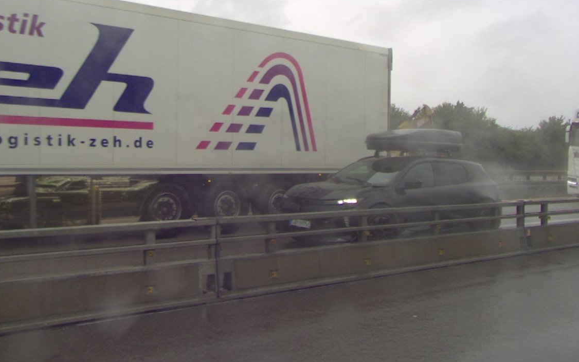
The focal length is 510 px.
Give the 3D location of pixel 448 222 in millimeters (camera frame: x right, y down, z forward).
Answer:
(2633, 658, 9096)

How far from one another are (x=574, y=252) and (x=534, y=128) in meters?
72.3

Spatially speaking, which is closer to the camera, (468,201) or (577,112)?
(468,201)

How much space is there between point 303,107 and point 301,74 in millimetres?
720

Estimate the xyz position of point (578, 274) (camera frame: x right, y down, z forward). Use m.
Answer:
(5.33, 1.67, 10.51)

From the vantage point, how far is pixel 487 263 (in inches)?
311

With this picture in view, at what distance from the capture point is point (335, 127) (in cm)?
1153

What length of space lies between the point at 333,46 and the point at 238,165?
354cm

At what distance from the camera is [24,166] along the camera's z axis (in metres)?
7.32

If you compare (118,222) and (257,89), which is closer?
(118,222)

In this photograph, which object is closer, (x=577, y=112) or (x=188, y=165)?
(x=188, y=165)

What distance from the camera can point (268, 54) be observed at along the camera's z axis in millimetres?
10193

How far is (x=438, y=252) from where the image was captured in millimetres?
7735

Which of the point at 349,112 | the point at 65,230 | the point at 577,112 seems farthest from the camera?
the point at 577,112

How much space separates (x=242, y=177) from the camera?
10.1 meters

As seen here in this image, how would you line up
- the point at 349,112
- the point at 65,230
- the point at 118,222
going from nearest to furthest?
the point at 65,230
the point at 118,222
the point at 349,112

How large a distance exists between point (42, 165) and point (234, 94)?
12.6ft

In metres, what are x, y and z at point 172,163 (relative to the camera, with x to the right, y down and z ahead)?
(-2.12, -0.30, 8.94)

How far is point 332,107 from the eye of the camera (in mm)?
11404

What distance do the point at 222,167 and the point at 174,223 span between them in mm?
4707

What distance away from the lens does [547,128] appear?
7844 cm

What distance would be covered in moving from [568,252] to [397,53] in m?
5.66

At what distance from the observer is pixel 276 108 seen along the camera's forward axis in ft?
33.8
